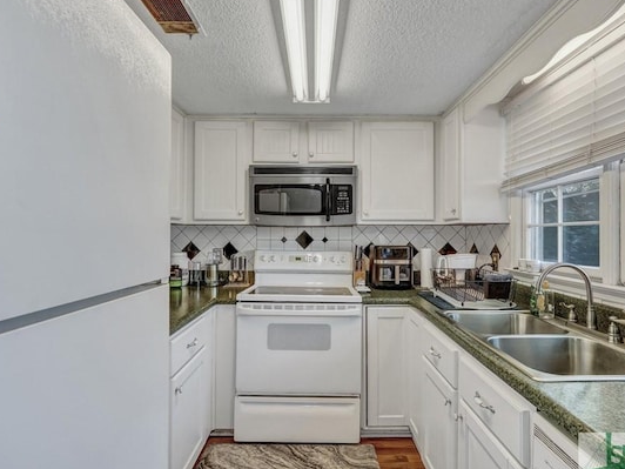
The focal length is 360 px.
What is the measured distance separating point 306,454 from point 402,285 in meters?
1.23

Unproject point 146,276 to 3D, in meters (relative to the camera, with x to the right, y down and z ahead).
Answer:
(-0.38, 0.10, 0.84)

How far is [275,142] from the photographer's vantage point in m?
2.71

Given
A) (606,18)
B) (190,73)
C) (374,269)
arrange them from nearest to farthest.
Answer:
(606,18) < (190,73) < (374,269)

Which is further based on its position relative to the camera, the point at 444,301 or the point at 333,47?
the point at 444,301

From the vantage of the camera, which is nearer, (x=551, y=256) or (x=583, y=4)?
(x=583, y=4)

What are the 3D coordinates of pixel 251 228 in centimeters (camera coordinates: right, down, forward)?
(-49, -5, 300)

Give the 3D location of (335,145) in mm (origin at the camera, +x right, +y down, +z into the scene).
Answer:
(173, -665, 2696)

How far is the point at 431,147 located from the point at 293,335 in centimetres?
168

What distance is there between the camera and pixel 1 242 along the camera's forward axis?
475mm

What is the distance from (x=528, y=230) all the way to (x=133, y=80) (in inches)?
90.2

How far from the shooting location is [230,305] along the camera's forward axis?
2.29 metres

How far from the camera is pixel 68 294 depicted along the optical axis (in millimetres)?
587

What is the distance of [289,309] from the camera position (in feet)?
7.27

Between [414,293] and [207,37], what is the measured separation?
1.92 m

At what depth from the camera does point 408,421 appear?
7.41ft

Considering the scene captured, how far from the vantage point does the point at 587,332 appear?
143 cm

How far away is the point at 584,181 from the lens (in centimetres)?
178

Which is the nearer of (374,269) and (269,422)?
(269,422)

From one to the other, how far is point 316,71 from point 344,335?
1513mm

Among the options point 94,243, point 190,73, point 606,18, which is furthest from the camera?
point 190,73

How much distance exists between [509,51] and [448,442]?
1.83 m

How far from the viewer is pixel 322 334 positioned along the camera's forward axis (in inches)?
88.2
